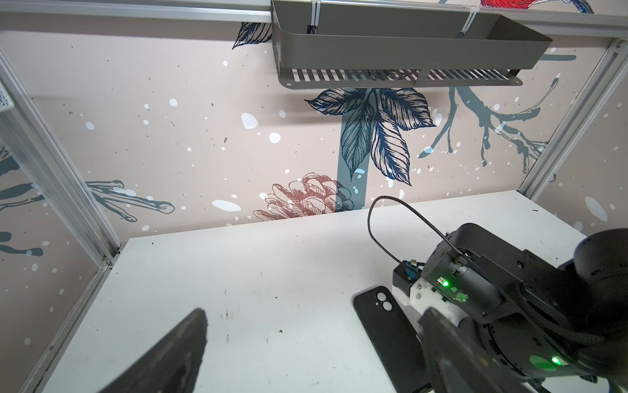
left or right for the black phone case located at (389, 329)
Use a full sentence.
The black phone case located at (389, 329) lies to the gripper's right.

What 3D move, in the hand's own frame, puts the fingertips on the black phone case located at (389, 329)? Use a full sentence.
Go 5.1 inches to the right, 10.6 inches down and 6.7 inches forward.

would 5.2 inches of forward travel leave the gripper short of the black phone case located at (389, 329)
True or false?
true

